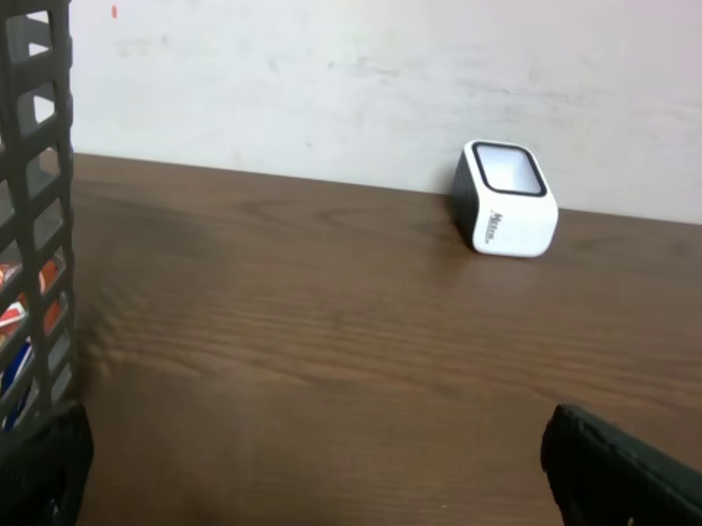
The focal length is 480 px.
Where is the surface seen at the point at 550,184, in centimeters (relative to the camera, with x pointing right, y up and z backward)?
(25.6, 10.1, -63.2)

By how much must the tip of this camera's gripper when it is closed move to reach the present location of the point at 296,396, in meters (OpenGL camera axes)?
(-0.028, -0.053, -0.211)

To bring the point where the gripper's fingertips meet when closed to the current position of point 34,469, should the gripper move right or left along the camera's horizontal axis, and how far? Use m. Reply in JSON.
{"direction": "left", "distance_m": 0.044}

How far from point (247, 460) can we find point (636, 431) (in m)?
0.257

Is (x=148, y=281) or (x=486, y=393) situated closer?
(x=486, y=393)

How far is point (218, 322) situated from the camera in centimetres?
35.1

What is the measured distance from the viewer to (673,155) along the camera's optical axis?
0.625m

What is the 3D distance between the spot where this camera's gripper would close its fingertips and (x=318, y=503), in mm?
179

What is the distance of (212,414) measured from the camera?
0.923ft

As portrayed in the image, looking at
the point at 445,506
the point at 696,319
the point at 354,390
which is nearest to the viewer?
the point at 445,506

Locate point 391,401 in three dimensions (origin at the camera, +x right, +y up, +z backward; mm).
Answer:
(26, -91, -317)

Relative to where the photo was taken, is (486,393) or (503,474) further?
(486,393)

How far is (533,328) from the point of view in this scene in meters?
0.409

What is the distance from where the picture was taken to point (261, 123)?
56.3 centimetres

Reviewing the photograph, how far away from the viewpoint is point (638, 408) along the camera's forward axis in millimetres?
348

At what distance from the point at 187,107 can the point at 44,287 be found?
411mm

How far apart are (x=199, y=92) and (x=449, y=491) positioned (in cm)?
48.3

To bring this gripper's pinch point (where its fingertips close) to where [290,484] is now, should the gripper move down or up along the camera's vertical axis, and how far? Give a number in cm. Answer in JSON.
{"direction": "down", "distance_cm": 8.6}

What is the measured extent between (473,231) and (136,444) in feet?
1.203

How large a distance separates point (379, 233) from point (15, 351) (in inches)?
15.04

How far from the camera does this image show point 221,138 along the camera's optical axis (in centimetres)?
56.8

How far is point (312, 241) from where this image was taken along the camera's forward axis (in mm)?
471

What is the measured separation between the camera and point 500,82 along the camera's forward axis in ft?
1.826

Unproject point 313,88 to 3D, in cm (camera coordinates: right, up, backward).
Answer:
(-4.4, 20.1, -54.5)

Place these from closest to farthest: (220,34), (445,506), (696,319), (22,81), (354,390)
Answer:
1. (22,81)
2. (445,506)
3. (354,390)
4. (696,319)
5. (220,34)

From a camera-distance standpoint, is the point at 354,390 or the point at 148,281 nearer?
the point at 354,390

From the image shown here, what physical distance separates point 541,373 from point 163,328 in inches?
11.09
